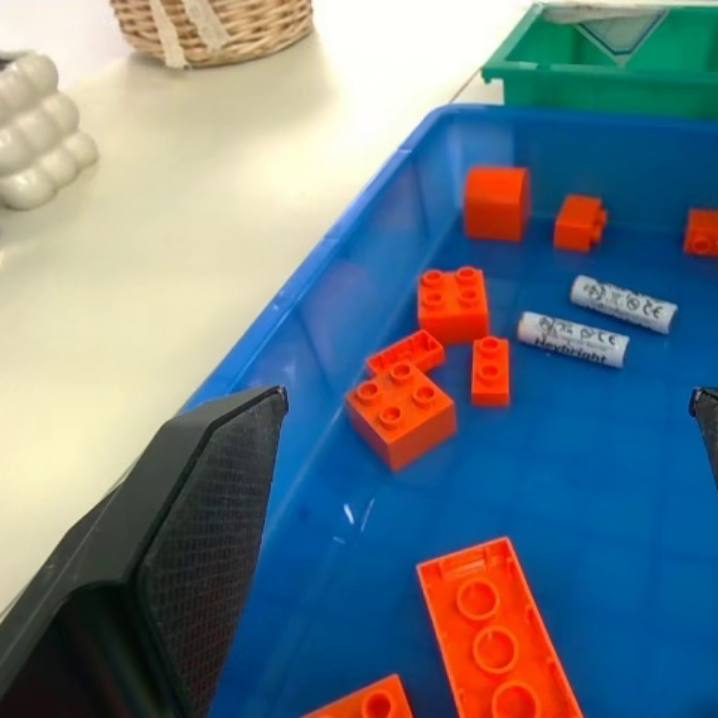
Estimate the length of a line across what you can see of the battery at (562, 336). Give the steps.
Actual size ≈ 4.6 cm
Opposite edges: (517, 325), (625, 352)
Size in the image = √((625 − 517)² + (352 − 325)²) = 111 px
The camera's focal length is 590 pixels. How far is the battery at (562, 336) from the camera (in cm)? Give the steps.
Depth = focal length × actual size ÷ size in the image = 590 × 4.6 ÷ 111 = 24.5 cm
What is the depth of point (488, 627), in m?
0.17
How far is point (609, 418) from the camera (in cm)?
23.0
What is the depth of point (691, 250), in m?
0.29
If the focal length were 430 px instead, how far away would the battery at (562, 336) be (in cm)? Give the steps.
Depth = focal length × actual size ÷ size in the image = 430 × 4.6 ÷ 111 = 17.8 cm
